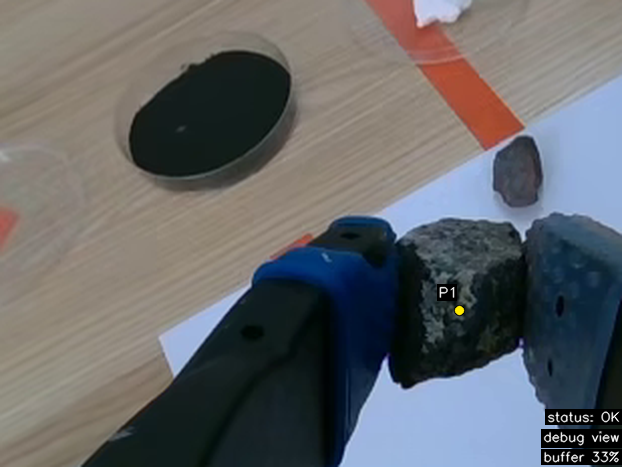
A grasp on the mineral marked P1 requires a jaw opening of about 23 mm.
